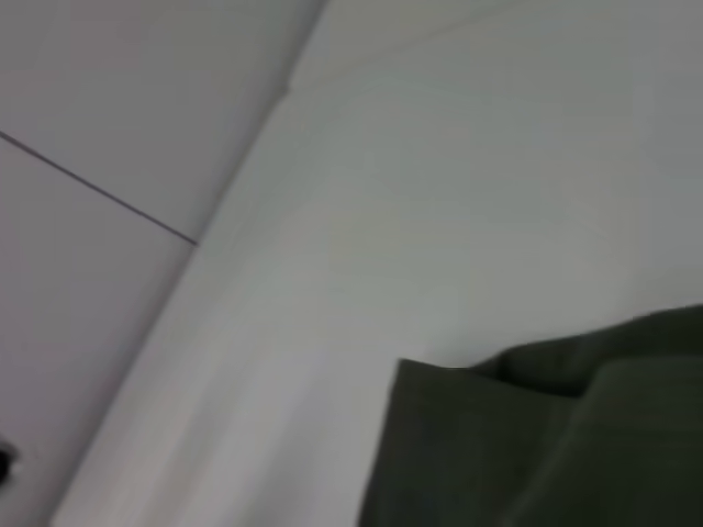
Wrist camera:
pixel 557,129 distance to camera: 0.36 m
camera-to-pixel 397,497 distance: 0.31 m
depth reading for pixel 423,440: 0.31 m
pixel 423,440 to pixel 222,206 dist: 0.51 m
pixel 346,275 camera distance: 0.46 m
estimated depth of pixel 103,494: 0.62 m
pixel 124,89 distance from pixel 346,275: 0.42 m
